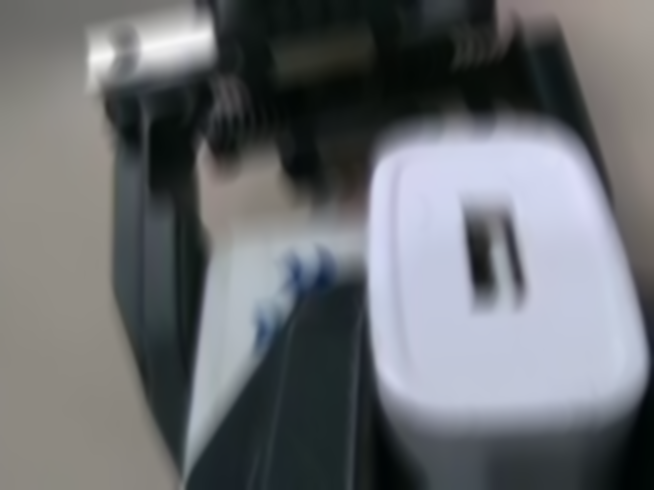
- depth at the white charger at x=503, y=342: 0.07 meters
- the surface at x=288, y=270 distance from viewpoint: 0.13 meters
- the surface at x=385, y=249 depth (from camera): 0.08 meters
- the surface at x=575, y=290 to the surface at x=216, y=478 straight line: 0.03 meters
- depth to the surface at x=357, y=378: 0.07 meters
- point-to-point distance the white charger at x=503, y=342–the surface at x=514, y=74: 0.10 meters
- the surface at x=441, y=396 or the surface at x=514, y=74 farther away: the surface at x=514, y=74
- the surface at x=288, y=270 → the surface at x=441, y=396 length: 0.07 meters
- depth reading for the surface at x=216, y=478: 0.06 meters
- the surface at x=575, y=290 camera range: 0.07 meters
